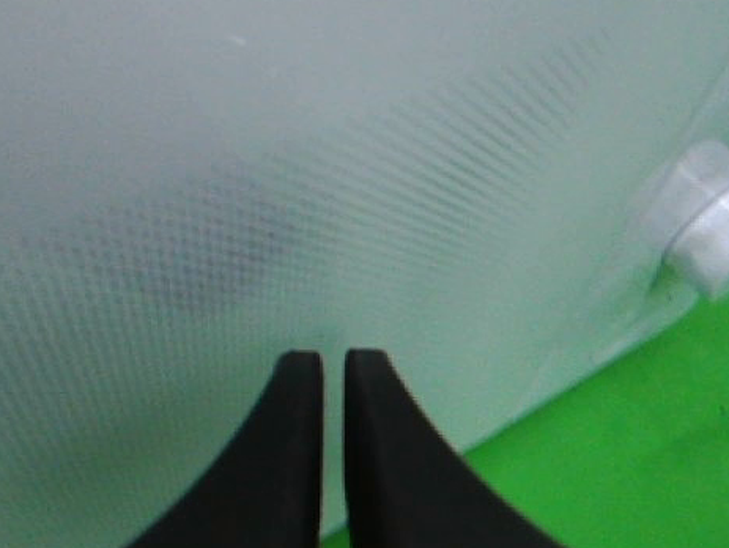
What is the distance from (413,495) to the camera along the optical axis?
8.1cm

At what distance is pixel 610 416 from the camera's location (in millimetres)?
325

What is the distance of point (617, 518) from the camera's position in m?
0.299

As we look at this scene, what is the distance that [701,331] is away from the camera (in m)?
0.354

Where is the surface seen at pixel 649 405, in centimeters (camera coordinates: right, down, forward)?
(11.5, 5.3, 32.9)

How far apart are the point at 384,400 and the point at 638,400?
0.256 metres

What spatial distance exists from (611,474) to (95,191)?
0.263 metres

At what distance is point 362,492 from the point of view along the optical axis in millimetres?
95

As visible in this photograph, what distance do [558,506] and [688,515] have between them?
0.048m

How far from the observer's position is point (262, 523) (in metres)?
0.075

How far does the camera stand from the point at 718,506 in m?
0.307

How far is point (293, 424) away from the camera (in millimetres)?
95

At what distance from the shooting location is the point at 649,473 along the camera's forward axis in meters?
0.311

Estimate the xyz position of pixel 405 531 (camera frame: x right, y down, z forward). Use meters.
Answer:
(0.004, 0.023, 0.074)

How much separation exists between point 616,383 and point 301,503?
0.277 m

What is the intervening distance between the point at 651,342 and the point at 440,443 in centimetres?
28.1

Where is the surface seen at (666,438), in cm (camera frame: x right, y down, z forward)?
(11.9, 6.4, 32.0)

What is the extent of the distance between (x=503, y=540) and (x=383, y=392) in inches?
1.28
